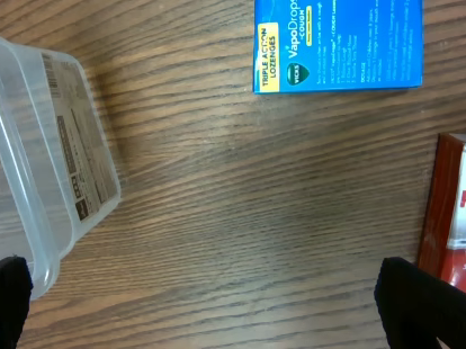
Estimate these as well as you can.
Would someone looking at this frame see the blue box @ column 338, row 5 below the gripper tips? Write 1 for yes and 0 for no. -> 0
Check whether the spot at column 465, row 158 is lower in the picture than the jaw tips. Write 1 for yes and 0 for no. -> 0
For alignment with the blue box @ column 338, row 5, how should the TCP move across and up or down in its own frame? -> 6.6 centimeters right / 6.0 centimeters up
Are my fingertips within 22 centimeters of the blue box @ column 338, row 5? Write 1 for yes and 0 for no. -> 1
